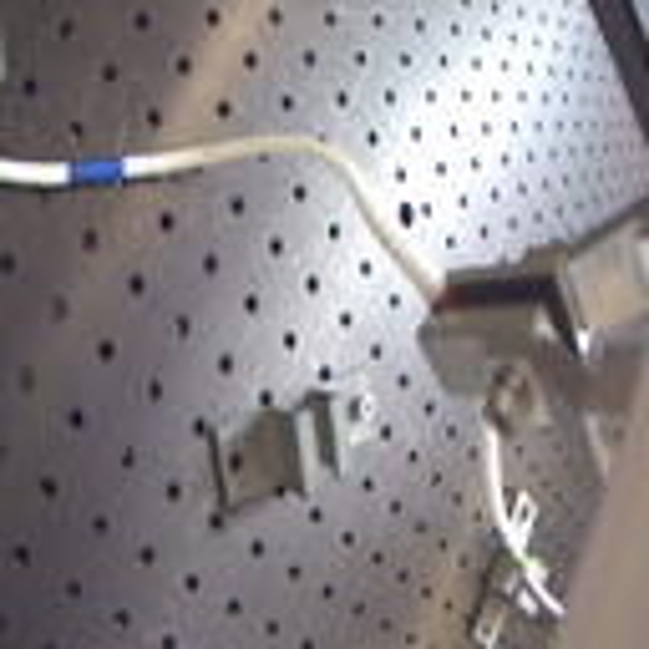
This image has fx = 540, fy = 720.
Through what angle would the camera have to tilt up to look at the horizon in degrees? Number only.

55

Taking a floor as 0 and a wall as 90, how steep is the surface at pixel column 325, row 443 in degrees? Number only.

85

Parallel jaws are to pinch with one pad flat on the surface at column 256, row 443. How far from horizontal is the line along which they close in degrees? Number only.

90

